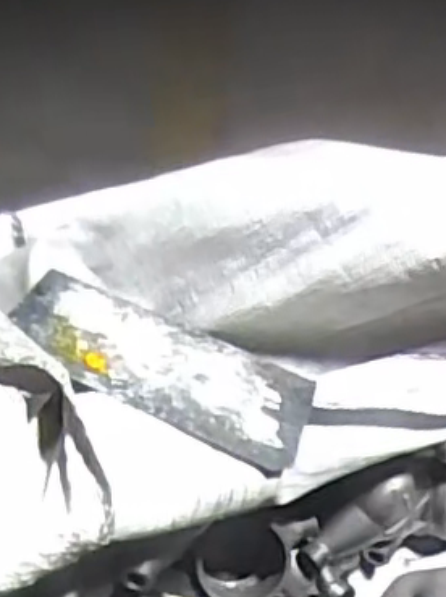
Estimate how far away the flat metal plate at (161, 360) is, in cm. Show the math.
Edges: (22, 298), (302, 434)
Real span ≈ 24.0 cm
Span in pixels = √((302 − 22)² + (434 − 298)²) = 311 px
Focal length ≈ 940 px
Distance = focal length × real span ÷ span in pixels = 940 × 24.0 ÷ 311 = 72.5 cm
